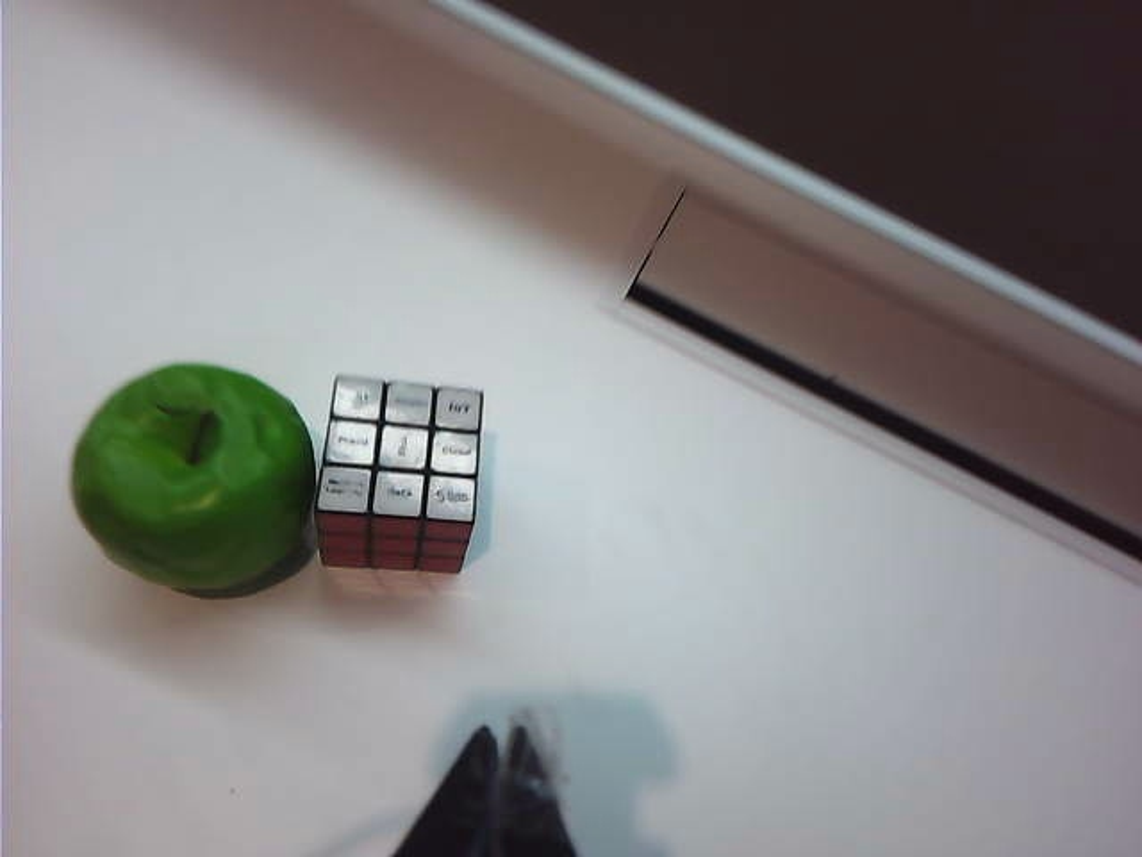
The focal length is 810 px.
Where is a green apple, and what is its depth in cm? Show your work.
Position in the image: (191, 465)
Edges: (192, 365), (192, 593)
Apparent span = 593 - 365 = 228 px
Actual span ≈ 8.3 cm
Distance from the camera = focal length * actual span / apparent span = 810 * 8.3 / 228 = 29.5 cm
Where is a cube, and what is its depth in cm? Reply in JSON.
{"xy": [398, 481], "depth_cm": 29.7}
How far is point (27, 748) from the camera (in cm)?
28.3
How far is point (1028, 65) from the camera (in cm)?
38.0
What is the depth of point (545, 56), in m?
0.510
